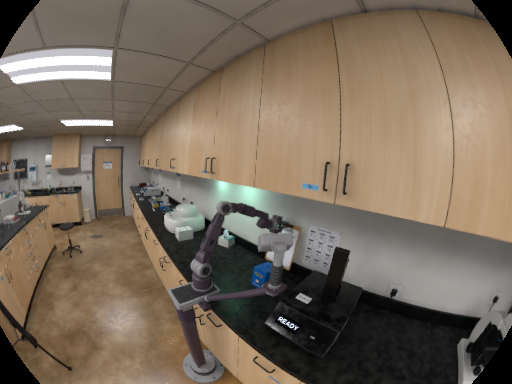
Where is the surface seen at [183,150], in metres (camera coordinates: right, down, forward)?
(-0.728, -0.417, 1.610)

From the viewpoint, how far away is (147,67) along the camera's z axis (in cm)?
96.4

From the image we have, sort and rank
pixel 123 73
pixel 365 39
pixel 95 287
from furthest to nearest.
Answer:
pixel 95 287
pixel 123 73
pixel 365 39

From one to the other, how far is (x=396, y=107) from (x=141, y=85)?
6.603 ft

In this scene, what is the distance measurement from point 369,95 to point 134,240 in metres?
4.144

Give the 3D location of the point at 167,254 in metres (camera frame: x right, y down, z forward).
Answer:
(-0.739, 0.522, 1.259)

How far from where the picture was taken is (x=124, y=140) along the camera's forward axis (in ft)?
12.835

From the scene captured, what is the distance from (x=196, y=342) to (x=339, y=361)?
0.854 metres

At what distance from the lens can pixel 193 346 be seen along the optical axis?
76.0cm

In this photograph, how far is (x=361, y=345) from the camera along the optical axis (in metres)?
0.471

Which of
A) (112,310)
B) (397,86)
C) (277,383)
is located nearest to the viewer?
(397,86)

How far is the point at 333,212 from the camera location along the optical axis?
3.132 ft

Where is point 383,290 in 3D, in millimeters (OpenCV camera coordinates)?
(742, 573, 705)

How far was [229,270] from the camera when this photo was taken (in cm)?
114.5

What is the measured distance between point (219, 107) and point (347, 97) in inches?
35.01

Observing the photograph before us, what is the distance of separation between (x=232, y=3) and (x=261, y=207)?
136.2 cm

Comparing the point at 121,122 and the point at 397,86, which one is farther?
the point at 121,122

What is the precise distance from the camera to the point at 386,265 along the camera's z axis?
28.04 inches

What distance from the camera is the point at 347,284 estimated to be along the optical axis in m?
0.762

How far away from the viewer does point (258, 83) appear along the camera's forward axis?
33.65 inches

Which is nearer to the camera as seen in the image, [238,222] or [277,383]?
[277,383]

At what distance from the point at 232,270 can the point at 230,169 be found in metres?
0.706

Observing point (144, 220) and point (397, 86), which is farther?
point (144, 220)
